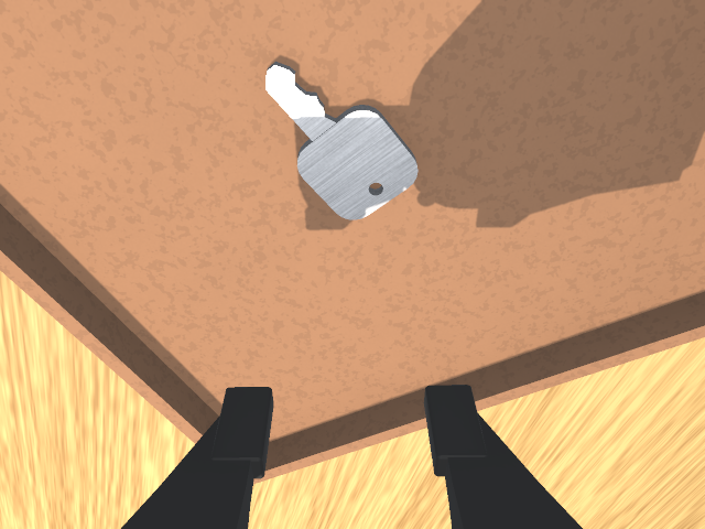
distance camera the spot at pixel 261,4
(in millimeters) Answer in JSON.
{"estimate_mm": 129}

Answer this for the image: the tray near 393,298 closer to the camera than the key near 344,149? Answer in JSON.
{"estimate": false}

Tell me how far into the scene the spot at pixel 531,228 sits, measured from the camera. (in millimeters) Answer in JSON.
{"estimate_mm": 167}

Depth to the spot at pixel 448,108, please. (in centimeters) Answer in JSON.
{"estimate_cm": 14.4}

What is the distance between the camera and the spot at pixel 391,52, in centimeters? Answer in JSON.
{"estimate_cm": 13.6}

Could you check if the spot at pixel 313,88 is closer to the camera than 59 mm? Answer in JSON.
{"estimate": false}

